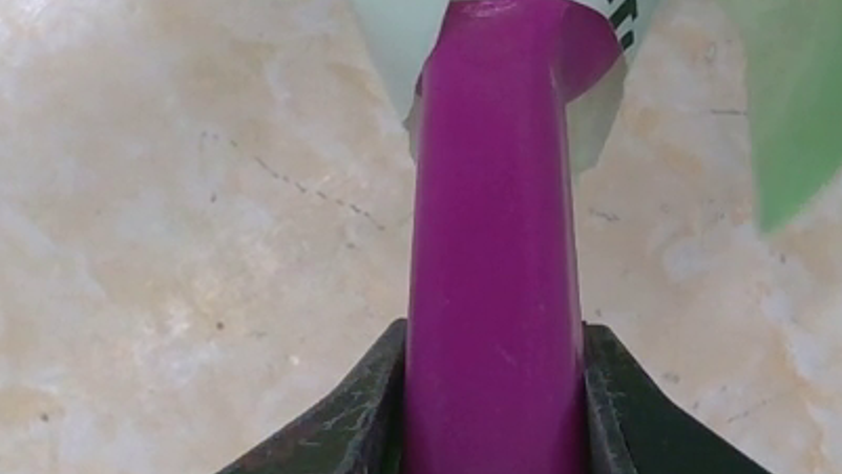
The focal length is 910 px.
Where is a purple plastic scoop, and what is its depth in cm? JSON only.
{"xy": [530, 49], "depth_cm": 14.8}
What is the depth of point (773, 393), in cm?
32.4
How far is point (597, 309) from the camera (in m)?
0.318
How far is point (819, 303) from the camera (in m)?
0.326
